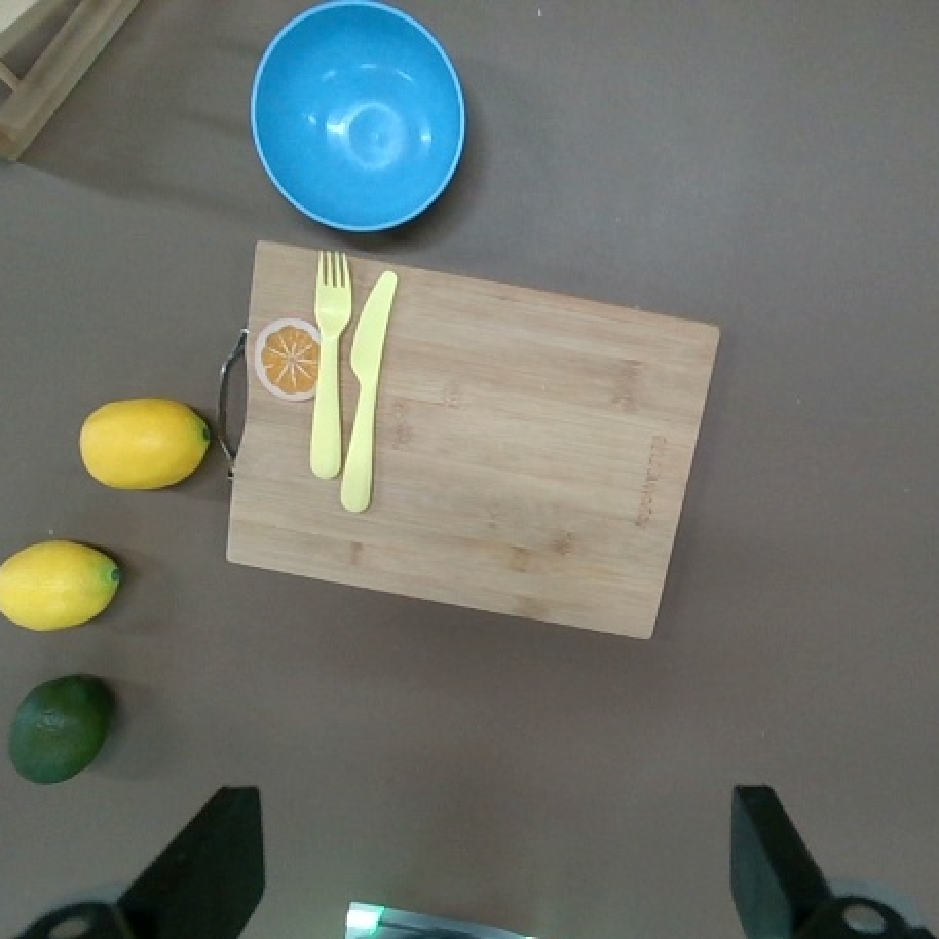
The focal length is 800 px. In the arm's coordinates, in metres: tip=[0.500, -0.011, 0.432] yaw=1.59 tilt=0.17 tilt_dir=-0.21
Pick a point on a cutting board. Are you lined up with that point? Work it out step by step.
Cutting board: pixel (539, 411)
Where the gripper would land: (556, 440)
Error right in the image ≈ -0.013 m
Error up in the image ≈ 0.021 m
Image right, in the arm's axes = (cos(yaw), sin(yaw)) = (cos(1.59), sin(1.59)) = (-0.019, 1.000)
Image up, in the arm's axes = (-sin(yaw), cos(yaw)) = (-1.000, -0.019)
Move = error right * image right + error up * image up = -0.013 * (-0.019, 1.000) + 0.021 * (-1.000, -0.019) = (-0.021, -0.013) m
Target = tip + move = (0.500, -0.011) + (-0.021, -0.013) = (0.479, -0.024) m
Length of the move = sqrt((-0.021)^2 + (-0.013)^2) = 0.025 m
Lined up (within 0.02 m)? 0.025 >= 0.02, so no
